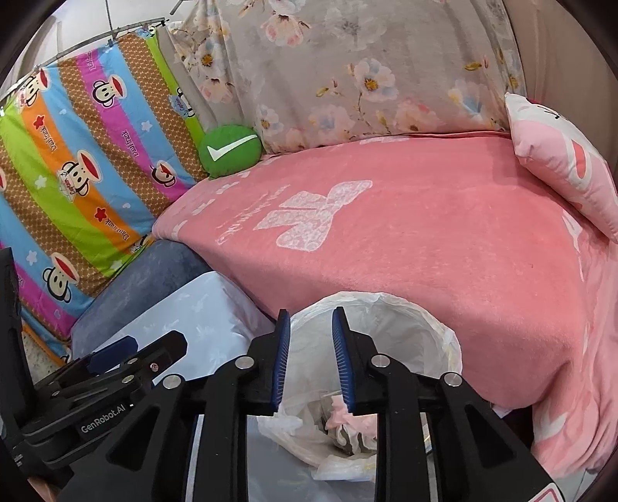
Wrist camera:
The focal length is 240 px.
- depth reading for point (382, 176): 0.557 metres
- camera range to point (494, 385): 0.246 metres
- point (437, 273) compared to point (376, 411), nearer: point (376, 411)
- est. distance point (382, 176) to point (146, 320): 0.714 metres
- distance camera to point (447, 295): 0.267 metres
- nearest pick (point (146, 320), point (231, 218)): point (146, 320)
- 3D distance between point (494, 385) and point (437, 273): 0.209 metres
